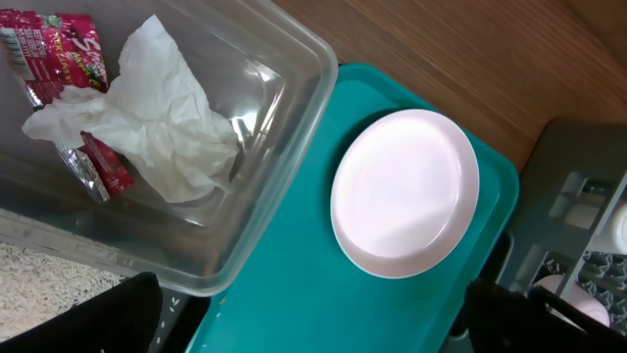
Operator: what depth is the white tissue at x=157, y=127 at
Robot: 24.2 cm.
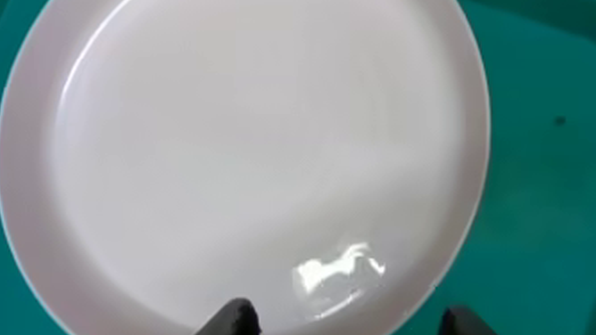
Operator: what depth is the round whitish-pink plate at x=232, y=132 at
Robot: 23.2 cm.
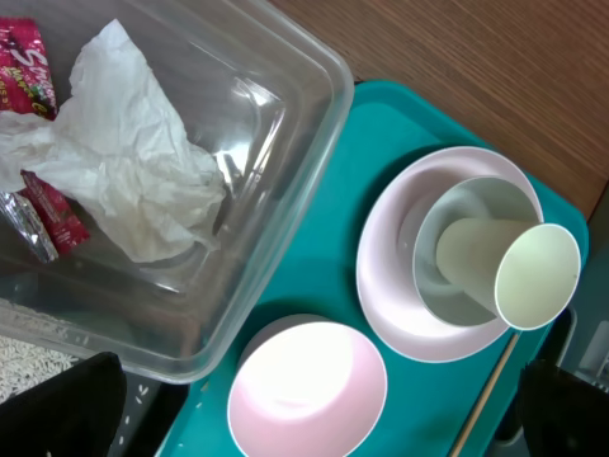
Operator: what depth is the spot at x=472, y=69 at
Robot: 34.2 cm.
